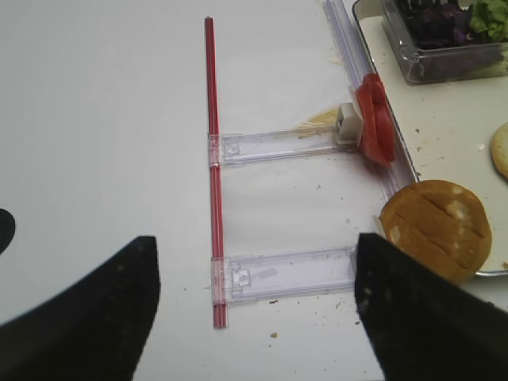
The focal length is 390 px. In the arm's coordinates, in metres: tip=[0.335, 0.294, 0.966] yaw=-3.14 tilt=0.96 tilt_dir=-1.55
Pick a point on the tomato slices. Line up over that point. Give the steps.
Tomato slices: pixel (373, 119)
Where the gripper would land: (260, 362)
Error right in the picture ≈ 0.103 m
Error up in the picture ≈ 0.188 m
Picture right, in the arm's axes = (cos(yaw), sin(yaw)) = (cos(-3.14), sin(-3.14)) = (-1.000, -0.002)
Picture up, in the arm's axes = (-sin(yaw), cos(yaw)) = (0.002, -1.000)
Move = error right * picture right + error up * picture up = 0.103 * (-1.000, -0.002) + 0.188 * (0.002, -1.000) = (-0.103, -0.188) m
Target = tip + move = (0.335, 0.294) + (-0.103, -0.188) = (0.232, 0.106) m
Length of the move = sqrt((-0.103)^2 + (-0.188)^2) = 0.214 m
Already lined up (within 0.02 m)? 0.214 >= 0.02, so no
